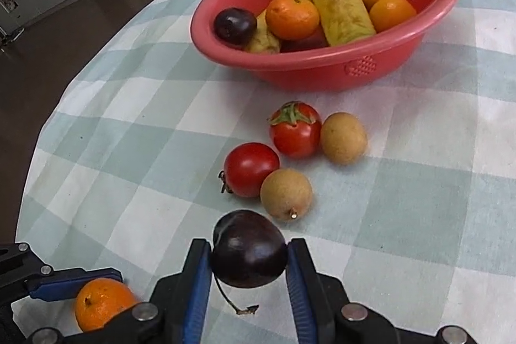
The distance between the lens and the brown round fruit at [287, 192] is 16.4 centimeters.
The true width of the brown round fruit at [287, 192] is 2.6 centimeters.
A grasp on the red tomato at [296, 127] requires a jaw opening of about 2.8 centimeters.
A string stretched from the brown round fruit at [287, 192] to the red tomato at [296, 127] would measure 3.7 centimeters.
